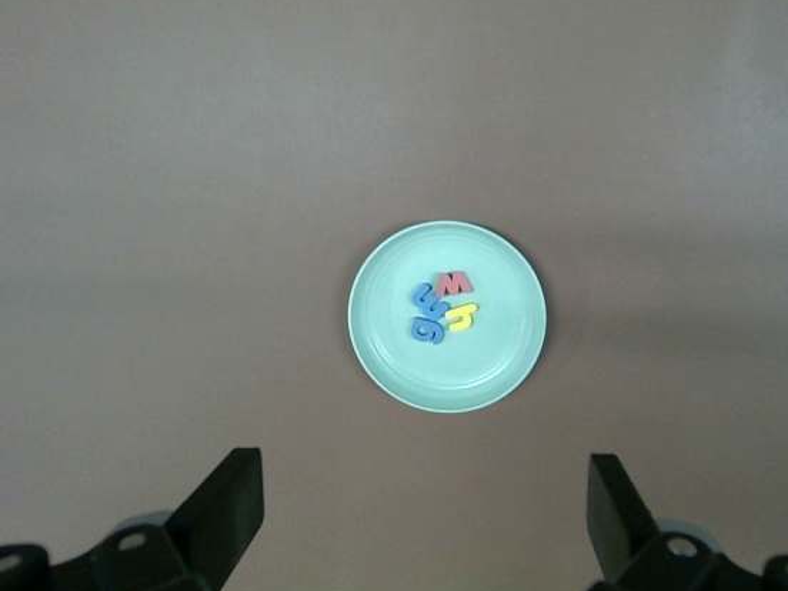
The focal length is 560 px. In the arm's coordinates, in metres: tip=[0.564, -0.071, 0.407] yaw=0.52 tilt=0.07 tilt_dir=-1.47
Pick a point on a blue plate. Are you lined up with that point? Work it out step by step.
Blue plate: at (458, 359)
Where the gripper would land: (462, 273)
Error right in the image: about -0.005 m
Error up in the image: about -0.092 m
Image right, in the arm's axes = (cos(yaw), sin(yaw)) = (cos(0.52), sin(0.52)) = (0.868, 0.497)
Image up, in the arm's axes = (-sin(yaw), cos(yaw)) = (-0.497, 0.868)
Move = error right * image right + error up * image up = -0.005 * (0.868, 0.497) + (-0.092) * (-0.497, 0.868) = (0.041, -0.082) m
New position = tip + move = (0.564, -0.071) + (0.041, -0.082) = (0.605, -0.153) m
Distance to move = sqrt(0.041^2 + (-0.082)^2) = 0.092 m
Lined up (within 0.02 m)? 0.092 >= 0.02, so no
